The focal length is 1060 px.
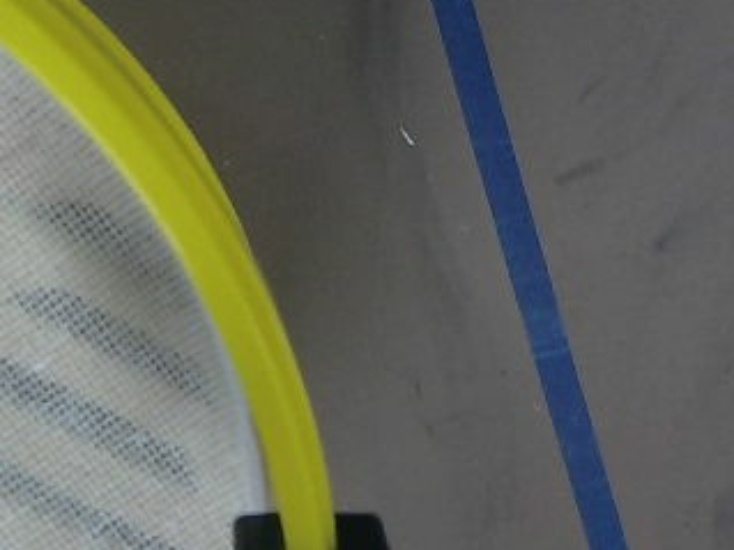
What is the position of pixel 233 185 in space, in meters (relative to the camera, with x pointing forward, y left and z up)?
(0.260, 0.033, 0.022)

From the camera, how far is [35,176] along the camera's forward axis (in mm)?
158

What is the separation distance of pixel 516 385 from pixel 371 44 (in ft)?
0.314

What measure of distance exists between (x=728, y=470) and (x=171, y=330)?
190 mm

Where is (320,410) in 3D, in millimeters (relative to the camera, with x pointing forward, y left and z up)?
(276, 12, -34)

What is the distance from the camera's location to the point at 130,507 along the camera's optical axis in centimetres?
17.6

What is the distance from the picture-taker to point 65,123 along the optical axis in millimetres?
153

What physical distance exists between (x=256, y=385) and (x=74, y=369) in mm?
46

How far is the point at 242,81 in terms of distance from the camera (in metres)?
0.256

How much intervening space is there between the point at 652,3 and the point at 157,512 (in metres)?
0.181

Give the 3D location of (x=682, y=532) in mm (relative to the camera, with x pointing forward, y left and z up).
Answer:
(304, -83, -68)

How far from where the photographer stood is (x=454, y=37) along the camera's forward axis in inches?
10.45

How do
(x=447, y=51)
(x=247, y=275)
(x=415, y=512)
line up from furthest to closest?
(x=415, y=512) → (x=447, y=51) → (x=247, y=275)

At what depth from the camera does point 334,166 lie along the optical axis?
0.265m

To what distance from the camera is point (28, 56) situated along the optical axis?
0.126 meters

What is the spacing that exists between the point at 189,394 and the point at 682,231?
16.3cm

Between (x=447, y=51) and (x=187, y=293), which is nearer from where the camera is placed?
(x=187, y=293)

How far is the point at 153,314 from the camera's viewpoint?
0.167 m

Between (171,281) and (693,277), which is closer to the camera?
(171,281)

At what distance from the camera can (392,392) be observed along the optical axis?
0.915 ft

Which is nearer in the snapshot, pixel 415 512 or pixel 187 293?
pixel 187 293

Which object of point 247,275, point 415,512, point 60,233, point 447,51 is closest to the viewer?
point 247,275

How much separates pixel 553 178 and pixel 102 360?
146 millimetres
